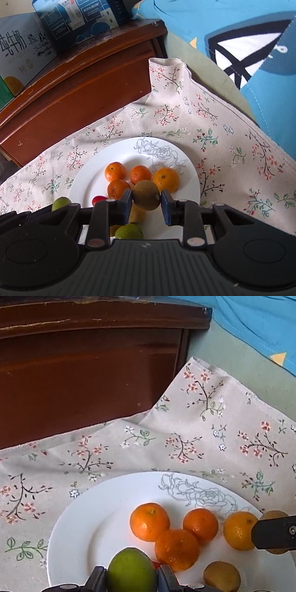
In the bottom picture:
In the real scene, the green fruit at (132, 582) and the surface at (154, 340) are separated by 29.4 cm, point to point.
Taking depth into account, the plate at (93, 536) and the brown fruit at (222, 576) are 10.7 cm apart.
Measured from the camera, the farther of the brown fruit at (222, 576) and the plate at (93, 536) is the plate.
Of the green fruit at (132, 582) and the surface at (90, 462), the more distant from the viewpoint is the surface at (90, 462).
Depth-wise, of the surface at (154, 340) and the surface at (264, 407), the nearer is the surface at (264, 407).
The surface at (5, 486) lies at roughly 26.8 cm from the camera.
